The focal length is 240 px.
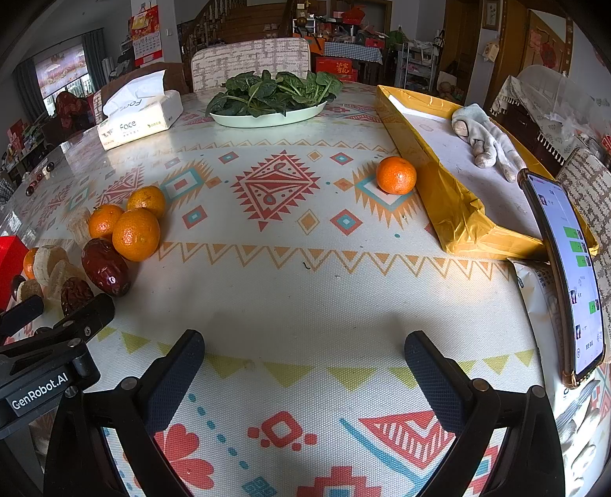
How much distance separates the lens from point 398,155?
0.762 ft

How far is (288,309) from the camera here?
4.85 inches

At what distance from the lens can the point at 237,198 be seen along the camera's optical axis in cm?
18.1

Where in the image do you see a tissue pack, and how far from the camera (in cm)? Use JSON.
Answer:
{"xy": [139, 121], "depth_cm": 27.1}

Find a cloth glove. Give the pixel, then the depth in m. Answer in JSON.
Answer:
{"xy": [484, 141], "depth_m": 0.242}

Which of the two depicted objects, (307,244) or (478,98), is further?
(478,98)

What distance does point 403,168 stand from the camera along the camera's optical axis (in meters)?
0.17

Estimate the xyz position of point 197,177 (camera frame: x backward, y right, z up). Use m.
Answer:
(-0.205, -0.102, 0.068)

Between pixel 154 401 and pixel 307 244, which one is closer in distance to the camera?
pixel 154 401

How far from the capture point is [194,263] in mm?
142

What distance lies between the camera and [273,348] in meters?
0.11

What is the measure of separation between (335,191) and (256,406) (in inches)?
6.21

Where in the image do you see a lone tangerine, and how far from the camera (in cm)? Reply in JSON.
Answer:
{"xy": [396, 175], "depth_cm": 16.6}

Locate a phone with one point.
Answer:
(567, 266)

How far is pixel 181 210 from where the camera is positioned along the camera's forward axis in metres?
0.17

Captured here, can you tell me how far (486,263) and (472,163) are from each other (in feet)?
0.55

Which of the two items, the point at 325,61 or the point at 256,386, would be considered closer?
the point at 256,386

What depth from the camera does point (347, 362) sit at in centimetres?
10.5

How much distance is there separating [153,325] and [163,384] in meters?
0.07

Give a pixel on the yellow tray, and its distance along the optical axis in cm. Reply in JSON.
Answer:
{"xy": [457, 211], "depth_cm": 12.8}

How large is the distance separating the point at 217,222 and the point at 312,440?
14.7cm

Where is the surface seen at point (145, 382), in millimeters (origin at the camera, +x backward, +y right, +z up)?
(-57, -53, -43)
